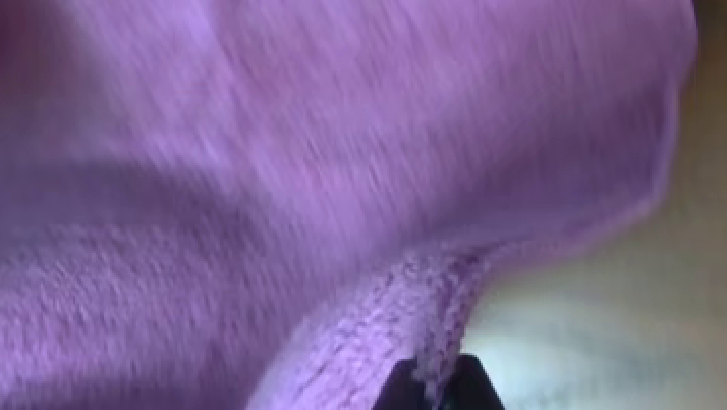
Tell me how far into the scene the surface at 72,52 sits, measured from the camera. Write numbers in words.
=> Ten inches
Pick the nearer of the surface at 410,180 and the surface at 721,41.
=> The surface at 721,41
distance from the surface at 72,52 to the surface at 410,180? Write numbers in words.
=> Six inches
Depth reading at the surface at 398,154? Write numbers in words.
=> Eight inches
